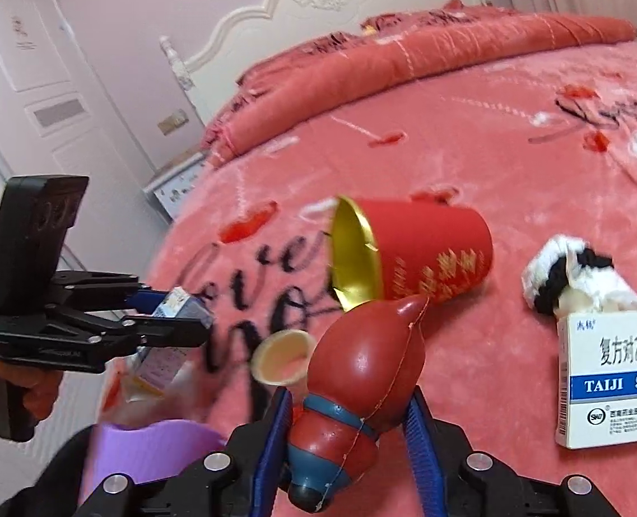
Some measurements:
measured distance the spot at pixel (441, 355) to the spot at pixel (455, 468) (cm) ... 11.2
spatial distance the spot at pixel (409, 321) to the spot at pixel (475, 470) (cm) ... 5.7
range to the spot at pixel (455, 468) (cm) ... 6.8
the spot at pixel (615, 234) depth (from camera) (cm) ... 18.1
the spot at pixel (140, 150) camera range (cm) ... 183.5
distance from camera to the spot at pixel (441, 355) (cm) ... 17.5
